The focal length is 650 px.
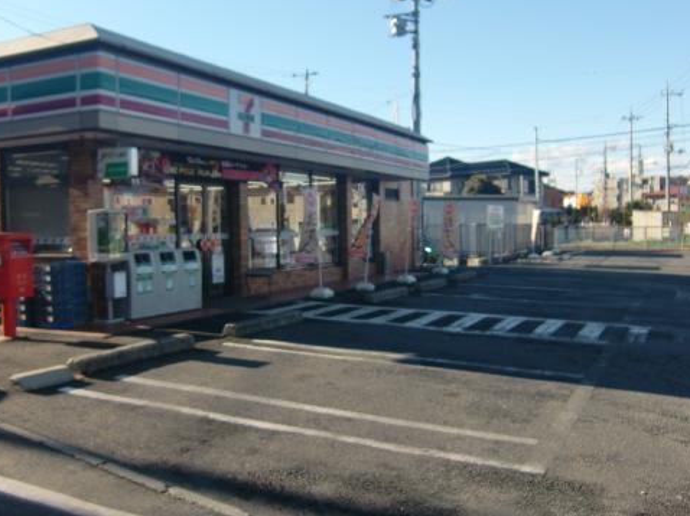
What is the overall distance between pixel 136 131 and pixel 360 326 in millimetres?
5273

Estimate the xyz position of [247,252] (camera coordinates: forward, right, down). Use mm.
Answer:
(15808, -2372, -124)

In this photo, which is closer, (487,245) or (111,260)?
(111,260)

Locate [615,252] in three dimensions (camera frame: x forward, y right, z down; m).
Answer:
(44.23, 17.73, -0.36)

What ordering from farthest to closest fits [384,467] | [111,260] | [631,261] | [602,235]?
[602,235] → [631,261] → [111,260] → [384,467]

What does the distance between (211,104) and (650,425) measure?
9616mm

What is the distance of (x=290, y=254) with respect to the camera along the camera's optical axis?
17.4 m

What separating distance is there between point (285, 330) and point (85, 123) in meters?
4.80

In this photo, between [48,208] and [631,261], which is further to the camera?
[631,261]

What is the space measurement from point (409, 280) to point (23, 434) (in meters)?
13.5

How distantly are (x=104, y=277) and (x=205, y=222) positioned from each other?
12.3 feet

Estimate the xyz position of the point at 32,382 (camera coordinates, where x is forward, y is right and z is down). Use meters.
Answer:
(7.37, -3.59, 1.44)

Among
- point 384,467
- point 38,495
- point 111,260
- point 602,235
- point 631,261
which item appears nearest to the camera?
point 38,495

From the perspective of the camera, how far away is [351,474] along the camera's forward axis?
5.24 metres

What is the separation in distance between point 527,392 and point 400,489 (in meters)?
3.32

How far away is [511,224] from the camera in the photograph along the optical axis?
40347 millimetres

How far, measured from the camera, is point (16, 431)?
5976mm

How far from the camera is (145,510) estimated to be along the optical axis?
175 inches

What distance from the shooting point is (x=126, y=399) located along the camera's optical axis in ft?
23.5

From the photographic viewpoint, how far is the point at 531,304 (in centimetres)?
1612

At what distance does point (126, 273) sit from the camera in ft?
37.7

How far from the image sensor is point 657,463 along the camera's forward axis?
5.63 meters

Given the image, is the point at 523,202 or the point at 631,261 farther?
the point at 523,202
